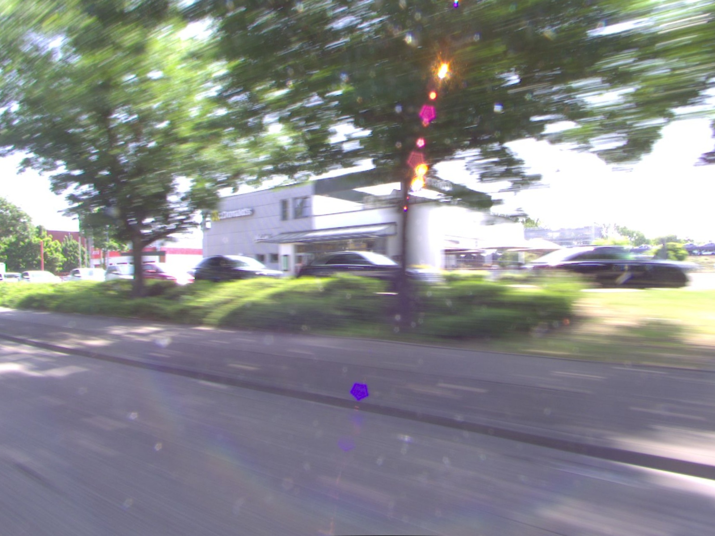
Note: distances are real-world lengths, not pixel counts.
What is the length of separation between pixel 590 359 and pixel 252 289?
977 centimetres

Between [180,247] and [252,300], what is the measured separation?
2484 inches

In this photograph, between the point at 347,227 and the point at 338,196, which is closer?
the point at 347,227

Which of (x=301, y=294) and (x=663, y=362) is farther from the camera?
(x=301, y=294)

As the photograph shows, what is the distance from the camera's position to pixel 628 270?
1261 cm

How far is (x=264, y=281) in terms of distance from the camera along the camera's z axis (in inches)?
570

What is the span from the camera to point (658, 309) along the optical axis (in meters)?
9.63

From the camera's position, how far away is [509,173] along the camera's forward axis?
338 inches

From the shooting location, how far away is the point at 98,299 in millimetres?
17809

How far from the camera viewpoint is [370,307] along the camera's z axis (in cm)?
1150

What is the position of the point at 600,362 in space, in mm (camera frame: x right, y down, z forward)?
(3647, 1359, 6350)

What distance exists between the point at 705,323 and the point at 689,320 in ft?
0.99

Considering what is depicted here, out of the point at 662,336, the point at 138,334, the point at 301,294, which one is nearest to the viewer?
the point at 662,336

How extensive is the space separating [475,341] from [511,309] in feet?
6.61

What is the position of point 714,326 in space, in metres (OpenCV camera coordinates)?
(6.91, 1.09, 8.08)

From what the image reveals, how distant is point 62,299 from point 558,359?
18900mm

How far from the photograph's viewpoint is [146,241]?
56.5 feet

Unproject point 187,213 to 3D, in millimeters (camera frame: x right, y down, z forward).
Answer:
(-6956, -2134, 18481)

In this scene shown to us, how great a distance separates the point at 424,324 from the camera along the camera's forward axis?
9.52 m

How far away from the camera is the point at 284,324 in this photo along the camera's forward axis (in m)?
10.4

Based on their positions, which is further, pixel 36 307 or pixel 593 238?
pixel 593 238

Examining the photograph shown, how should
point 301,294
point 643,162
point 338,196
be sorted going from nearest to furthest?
point 643,162
point 301,294
point 338,196

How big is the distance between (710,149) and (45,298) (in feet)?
73.7
